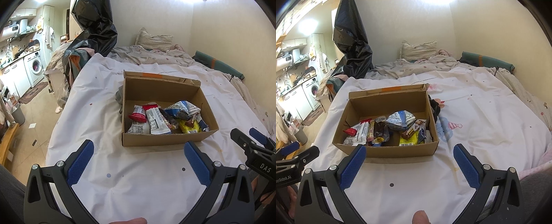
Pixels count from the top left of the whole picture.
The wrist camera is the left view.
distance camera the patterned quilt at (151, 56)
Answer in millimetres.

934 millimetres

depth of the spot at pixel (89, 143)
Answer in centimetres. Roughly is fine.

10 centimetres

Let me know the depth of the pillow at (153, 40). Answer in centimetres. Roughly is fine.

134 centimetres

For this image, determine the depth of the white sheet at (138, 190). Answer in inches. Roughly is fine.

8 inches

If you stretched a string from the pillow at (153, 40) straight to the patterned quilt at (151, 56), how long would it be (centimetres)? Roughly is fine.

67 centimetres

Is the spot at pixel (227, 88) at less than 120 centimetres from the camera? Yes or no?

Yes

